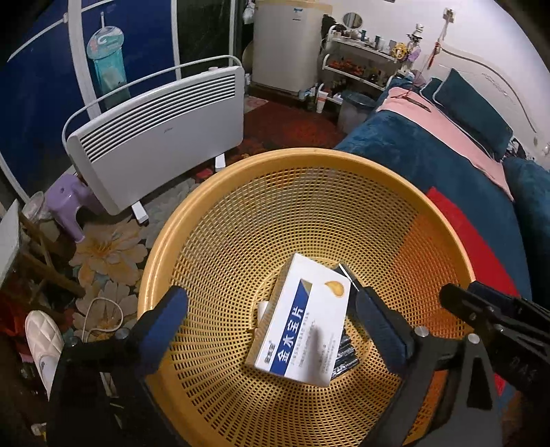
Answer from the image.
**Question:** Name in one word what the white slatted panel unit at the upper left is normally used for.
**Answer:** Heating

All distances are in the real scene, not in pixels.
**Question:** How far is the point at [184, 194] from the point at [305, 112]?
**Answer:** About 1.124 metres

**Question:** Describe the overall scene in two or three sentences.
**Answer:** A round, mesh-patterned container with a tan rim holds a small box and some dark items, with black gripper parts reaching in from the edges. Around it is a cluttered room with a white panel heater, a purple stool and a patterned floor covering. A bed with dark blue bedding is on the right, and shelves full of small items stand in the background.

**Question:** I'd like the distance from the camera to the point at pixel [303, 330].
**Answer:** About 0.143 metres

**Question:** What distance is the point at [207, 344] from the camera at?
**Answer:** About 0.142 metres

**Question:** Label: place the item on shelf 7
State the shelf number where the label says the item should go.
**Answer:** The item should go on shelf 7.

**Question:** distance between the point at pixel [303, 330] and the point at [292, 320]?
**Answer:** About 0.012 metres

